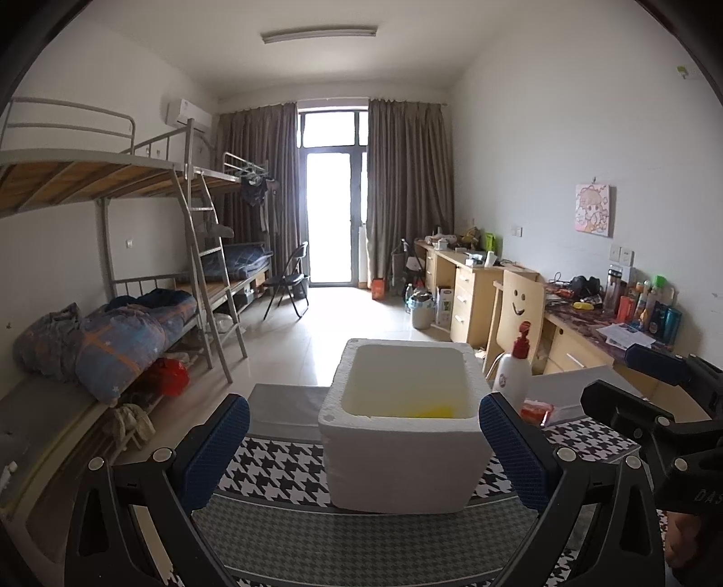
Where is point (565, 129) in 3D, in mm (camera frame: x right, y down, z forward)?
(1335, -1232, 1164)

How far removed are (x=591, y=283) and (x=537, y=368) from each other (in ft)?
1.845

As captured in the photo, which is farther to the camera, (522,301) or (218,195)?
(218,195)

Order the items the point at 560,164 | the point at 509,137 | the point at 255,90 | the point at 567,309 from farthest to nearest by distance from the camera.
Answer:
the point at 255,90
the point at 509,137
the point at 560,164
the point at 567,309

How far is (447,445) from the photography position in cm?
22.7

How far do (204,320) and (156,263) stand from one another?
1.308m

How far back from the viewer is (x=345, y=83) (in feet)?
9.421

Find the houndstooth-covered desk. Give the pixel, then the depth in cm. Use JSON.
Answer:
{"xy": [280, 478], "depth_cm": 33.2}

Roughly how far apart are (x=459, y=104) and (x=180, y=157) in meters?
3.562

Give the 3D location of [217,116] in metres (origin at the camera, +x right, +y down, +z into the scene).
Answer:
(-2.135, -2.892, 2.871)

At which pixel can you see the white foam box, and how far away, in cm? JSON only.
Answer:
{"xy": [401, 433], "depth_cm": 22.6}

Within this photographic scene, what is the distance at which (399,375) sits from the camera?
0.382 meters

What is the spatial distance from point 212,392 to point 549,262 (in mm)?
2517

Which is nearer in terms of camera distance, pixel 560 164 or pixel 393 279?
pixel 560 164

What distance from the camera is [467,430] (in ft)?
0.722

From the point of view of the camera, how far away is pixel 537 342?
1.046 meters

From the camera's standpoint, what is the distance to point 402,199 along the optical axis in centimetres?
352.1

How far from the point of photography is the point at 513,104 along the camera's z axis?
1.659 metres

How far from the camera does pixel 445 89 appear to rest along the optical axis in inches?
115.40
